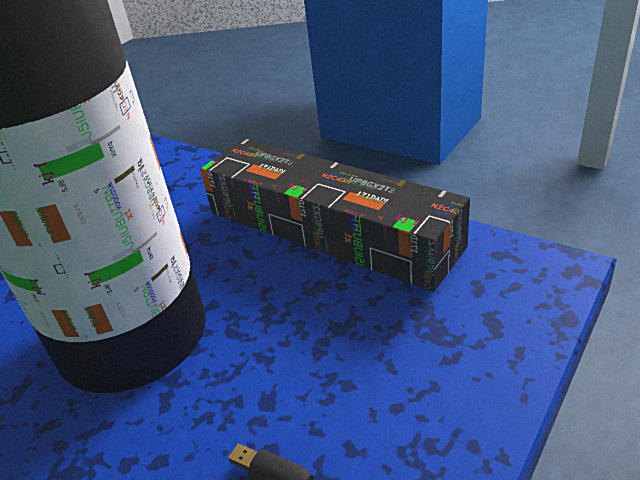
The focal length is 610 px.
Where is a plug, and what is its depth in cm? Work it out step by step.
Position in the image: (267, 465)
Opposite edges: (228, 458), (312, 476)
Size in the image = √((312 − 228)² + (476 − 458)²) = 86 px
Physical size ≈ 3.9 cm
Distance from the camera = focal length × physical size ÷ size in the image = 610 × 3.9 ÷ 86 = 27.7 cm
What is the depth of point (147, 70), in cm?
247.3
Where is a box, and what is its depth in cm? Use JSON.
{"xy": [341, 210], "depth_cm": 36.3}
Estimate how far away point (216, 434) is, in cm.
29.5
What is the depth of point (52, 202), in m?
0.250
